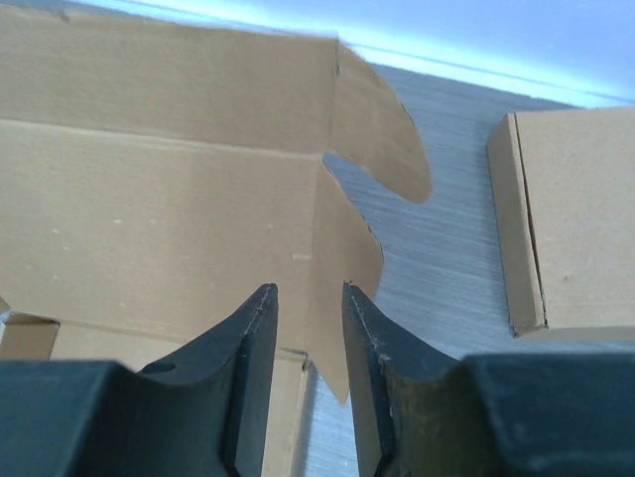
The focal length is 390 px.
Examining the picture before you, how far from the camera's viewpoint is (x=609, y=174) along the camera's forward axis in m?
0.314

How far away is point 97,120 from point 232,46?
8.8cm

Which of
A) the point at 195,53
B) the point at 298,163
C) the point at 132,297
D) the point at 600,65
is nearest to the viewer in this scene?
the point at 195,53

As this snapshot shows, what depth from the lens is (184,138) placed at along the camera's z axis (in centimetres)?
18.6

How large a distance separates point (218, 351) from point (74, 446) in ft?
0.169

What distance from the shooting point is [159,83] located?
0.161 m

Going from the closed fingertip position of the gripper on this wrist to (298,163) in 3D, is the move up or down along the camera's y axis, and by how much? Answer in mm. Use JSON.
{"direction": "up", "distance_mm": 56}

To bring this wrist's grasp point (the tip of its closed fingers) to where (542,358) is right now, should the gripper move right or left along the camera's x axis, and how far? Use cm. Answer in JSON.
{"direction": "right", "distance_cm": 2.3}

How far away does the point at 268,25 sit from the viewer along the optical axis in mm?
446

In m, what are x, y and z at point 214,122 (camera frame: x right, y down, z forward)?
(-0.044, -0.054, 0.174)

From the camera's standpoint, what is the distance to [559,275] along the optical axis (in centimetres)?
30.2

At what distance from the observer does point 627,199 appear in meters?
0.309

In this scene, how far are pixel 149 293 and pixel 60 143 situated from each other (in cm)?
12.9

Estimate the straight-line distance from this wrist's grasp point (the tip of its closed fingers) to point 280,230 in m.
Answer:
0.079

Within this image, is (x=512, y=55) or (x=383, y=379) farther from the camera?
(x=512, y=55)

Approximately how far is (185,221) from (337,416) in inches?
9.13

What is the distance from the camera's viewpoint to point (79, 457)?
3.3 centimetres

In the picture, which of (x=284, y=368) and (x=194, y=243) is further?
(x=284, y=368)

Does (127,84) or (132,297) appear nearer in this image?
(127,84)

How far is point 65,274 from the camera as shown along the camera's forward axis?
0.290 metres

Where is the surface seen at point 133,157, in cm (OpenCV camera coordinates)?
(-9.2, -4.4, 20.0)

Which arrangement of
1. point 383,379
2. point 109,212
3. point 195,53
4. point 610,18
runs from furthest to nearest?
point 610,18 → point 109,212 → point 195,53 → point 383,379

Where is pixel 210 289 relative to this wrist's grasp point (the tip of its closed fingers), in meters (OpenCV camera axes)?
(-0.069, 0.015, 0.125)

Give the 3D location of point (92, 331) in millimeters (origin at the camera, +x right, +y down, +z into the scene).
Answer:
(-204, 82, 360)

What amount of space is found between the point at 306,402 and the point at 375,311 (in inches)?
10.69

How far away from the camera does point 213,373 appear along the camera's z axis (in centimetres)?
6.6
